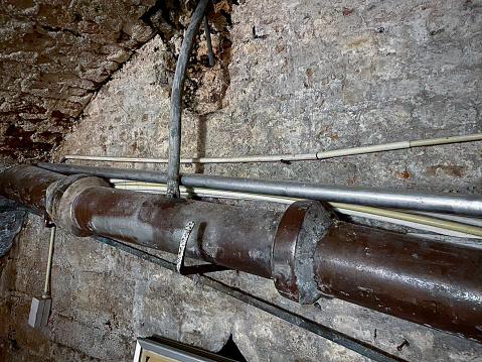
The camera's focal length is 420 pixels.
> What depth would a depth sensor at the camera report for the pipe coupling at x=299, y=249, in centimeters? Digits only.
79.2
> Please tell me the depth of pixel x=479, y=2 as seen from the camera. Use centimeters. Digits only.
86.8
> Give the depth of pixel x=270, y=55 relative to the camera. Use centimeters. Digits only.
113.7
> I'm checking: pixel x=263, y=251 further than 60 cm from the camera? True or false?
true
